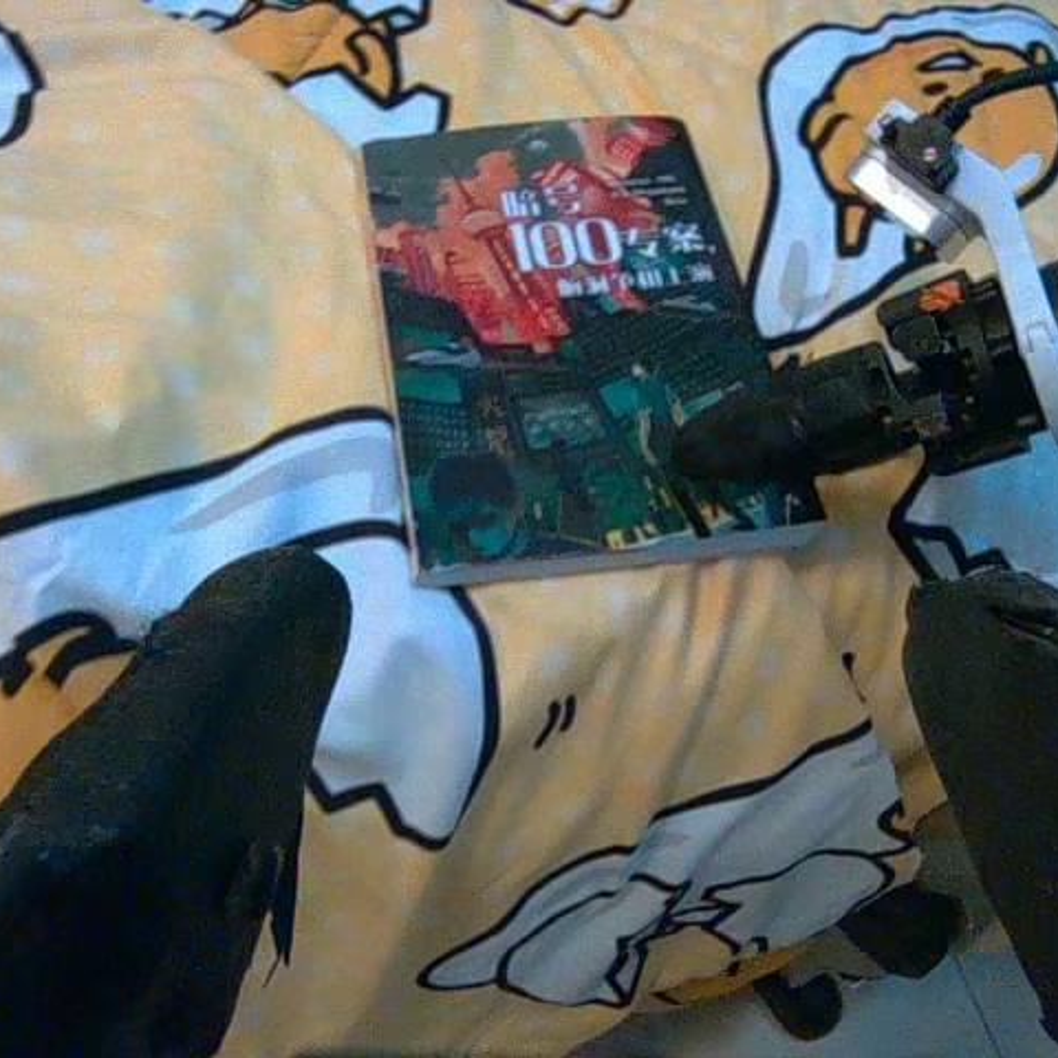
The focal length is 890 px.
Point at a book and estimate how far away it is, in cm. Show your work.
Position in the image: (569, 320)
Edge pixels: (391, 367), (750, 323)
Apparent span = sqrt((750 - 391)^2 + (367 - 323)^2) = 362 px
True span: about 13.7 cm
Depth = focal length * true span / apparent span = 890 * 13.7 / 362 = 33.7 cm
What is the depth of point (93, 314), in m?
0.297
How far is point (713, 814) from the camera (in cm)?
34.9
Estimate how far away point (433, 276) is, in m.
0.337
